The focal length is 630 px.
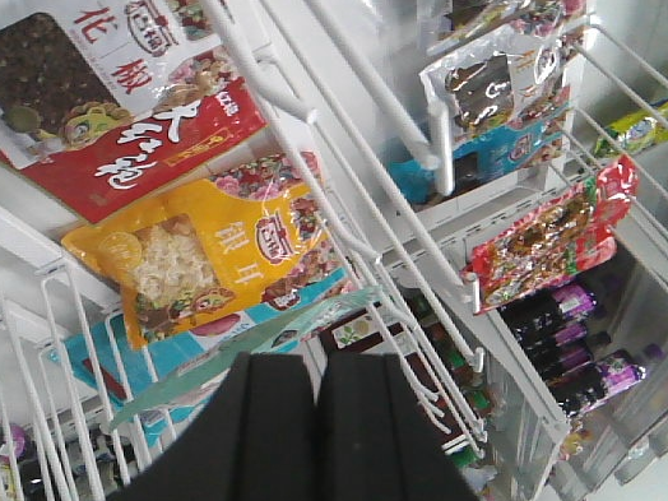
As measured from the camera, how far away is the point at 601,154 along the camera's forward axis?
0.953 m

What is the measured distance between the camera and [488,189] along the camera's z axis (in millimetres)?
975

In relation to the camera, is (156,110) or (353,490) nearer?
(353,490)

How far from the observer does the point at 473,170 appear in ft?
2.673

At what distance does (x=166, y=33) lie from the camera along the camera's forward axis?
1.337ft

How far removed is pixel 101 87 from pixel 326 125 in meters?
0.306

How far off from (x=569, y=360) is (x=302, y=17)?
3.257ft

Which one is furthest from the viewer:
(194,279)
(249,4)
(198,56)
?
(194,279)

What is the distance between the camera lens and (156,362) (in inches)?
31.56

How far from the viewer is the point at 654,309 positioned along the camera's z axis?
3.664 feet

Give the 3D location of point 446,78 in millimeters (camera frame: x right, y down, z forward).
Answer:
(118, -181, 659)

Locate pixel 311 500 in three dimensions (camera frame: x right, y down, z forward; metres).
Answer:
(-0.003, 0.031, 0.079)

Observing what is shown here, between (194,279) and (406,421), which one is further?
(194,279)

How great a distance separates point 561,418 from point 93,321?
684 millimetres

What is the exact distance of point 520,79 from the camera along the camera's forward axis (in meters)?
0.693

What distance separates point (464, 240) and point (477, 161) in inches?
11.05

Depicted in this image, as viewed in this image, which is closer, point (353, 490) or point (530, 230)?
point (353, 490)

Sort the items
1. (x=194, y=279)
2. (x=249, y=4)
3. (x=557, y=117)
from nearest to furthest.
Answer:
1. (x=249, y=4)
2. (x=194, y=279)
3. (x=557, y=117)

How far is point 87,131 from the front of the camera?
0.433 metres

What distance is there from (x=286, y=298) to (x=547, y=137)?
0.410m

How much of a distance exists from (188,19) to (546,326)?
92.2 cm

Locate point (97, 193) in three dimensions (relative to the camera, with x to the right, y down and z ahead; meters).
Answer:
(-0.218, -0.053, 0.573)

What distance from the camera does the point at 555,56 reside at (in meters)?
0.695
